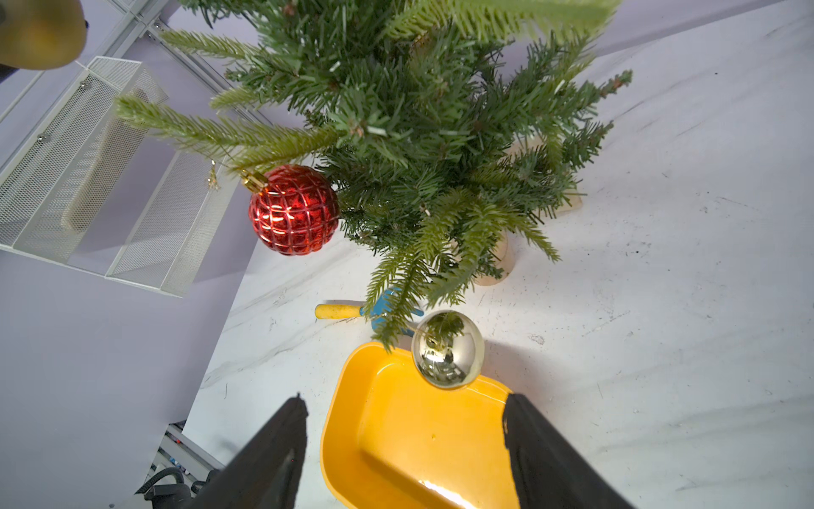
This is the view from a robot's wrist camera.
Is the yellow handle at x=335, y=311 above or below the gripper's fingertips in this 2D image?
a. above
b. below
a
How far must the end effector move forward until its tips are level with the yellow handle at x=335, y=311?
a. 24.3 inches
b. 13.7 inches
b
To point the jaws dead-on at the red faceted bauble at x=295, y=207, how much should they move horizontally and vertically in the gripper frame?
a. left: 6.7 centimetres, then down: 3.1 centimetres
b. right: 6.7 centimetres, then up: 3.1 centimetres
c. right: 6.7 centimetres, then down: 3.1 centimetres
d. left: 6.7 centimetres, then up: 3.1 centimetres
d
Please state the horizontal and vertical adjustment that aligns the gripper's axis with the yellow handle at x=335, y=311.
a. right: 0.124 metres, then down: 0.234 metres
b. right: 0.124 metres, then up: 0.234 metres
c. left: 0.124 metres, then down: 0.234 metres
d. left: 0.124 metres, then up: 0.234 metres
c
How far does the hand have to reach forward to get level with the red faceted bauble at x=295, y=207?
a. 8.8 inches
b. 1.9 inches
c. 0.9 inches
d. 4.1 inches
d
